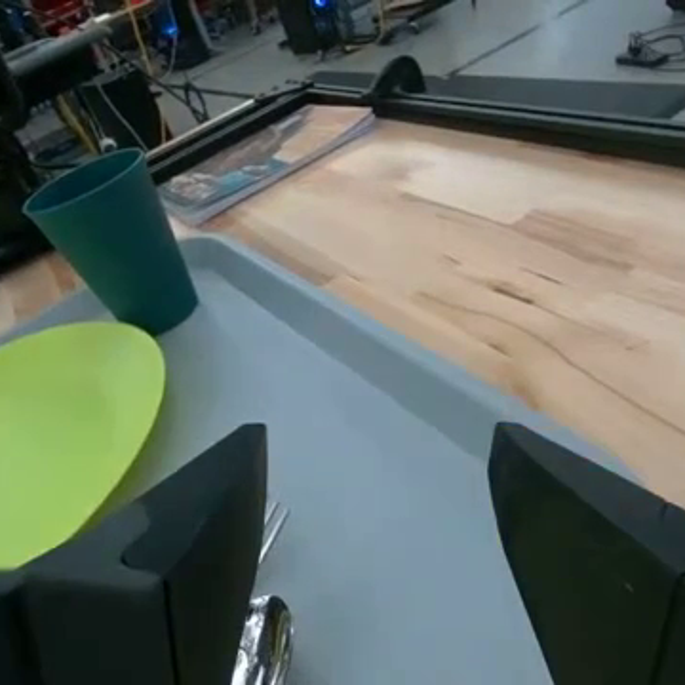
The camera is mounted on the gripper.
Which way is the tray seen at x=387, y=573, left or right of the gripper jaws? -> right
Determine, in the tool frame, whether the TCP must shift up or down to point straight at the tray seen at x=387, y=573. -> down
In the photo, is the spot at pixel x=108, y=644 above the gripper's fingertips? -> no
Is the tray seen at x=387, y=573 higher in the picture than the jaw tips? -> no
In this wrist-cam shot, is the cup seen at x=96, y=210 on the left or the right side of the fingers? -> left
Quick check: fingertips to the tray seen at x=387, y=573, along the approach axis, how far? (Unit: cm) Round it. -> 9
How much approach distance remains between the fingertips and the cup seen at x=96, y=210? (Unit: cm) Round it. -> 26
